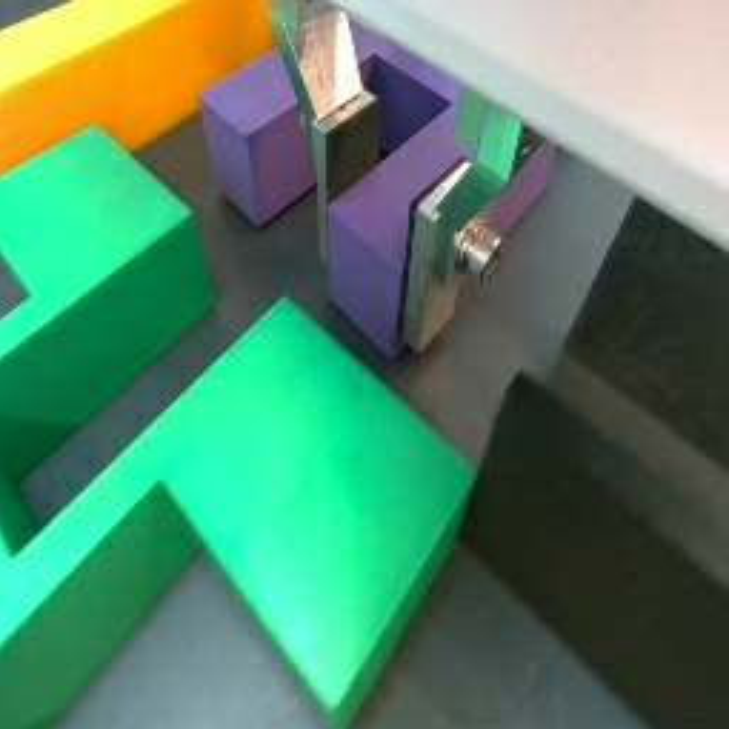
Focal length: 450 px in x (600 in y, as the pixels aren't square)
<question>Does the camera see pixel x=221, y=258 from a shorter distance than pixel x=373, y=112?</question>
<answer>no</answer>
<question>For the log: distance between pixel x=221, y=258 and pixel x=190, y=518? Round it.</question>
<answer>0.10 meters</answer>
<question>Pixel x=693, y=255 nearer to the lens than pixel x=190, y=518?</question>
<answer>no</answer>
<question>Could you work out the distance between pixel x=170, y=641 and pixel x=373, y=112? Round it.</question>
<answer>0.13 meters</answer>
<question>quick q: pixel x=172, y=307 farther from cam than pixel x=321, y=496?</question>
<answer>yes</answer>
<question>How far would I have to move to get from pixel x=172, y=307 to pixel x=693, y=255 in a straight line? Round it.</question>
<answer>0.15 meters</answer>
